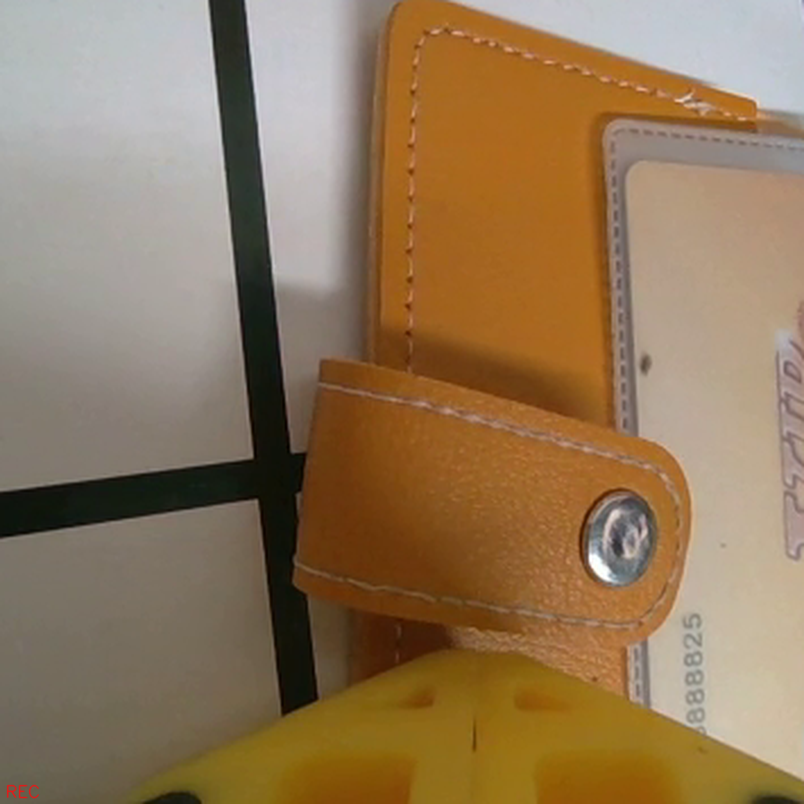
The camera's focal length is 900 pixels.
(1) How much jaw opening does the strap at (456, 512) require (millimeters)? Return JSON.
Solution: {"answer_mm": 20}
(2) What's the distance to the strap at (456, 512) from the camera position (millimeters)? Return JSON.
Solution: {"answer_mm": 79}
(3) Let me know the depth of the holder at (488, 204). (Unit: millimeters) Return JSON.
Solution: {"answer_mm": 100}
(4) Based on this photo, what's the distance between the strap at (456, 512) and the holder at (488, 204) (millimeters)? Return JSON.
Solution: {"answer_mm": 38}
